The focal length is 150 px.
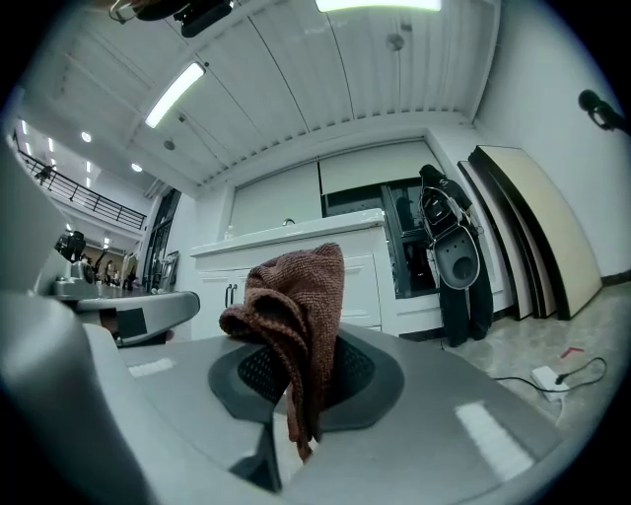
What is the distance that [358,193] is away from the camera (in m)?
1.884

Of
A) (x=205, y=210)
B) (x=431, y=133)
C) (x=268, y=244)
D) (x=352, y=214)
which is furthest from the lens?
(x=205, y=210)

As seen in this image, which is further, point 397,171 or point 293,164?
point 293,164

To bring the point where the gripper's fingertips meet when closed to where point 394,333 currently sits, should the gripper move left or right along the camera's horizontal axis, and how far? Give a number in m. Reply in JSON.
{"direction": "right", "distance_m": 0.251}

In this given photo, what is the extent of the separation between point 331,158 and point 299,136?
26.97 inches

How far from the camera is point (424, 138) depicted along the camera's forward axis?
1.645 meters

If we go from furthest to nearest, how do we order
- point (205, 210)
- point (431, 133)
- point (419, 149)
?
1. point (205, 210)
2. point (419, 149)
3. point (431, 133)

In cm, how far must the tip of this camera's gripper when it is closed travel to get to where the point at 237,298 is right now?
61.2

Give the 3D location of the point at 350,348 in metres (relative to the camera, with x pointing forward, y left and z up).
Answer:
(0.071, -0.019, -0.054)

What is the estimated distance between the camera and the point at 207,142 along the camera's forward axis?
1974 millimetres

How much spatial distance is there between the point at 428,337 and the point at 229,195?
3724 millimetres

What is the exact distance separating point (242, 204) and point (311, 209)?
1482 millimetres

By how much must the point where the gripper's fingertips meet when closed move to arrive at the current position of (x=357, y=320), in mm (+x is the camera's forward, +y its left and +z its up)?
(325, -140, -173)

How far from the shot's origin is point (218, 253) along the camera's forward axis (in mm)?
696

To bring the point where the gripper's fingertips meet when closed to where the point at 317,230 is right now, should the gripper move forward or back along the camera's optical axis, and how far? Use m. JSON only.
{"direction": "forward", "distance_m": 0.413}

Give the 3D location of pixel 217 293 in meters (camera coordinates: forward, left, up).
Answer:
(0.637, 0.478, -0.222)

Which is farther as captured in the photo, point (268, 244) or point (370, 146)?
point (370, 146)

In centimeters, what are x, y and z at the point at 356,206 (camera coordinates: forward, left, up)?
(185.5, -53.7, 54.1)

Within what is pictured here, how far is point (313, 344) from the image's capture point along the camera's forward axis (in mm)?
77

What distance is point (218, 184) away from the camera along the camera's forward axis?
282.0 cm

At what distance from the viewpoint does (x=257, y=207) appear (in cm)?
244.1

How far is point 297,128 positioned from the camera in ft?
6.537

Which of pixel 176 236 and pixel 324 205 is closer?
pixel 324 205

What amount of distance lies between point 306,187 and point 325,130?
99.4 cm

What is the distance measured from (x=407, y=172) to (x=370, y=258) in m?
1.970

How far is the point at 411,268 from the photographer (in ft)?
4.812

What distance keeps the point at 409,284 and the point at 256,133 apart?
10.147ft
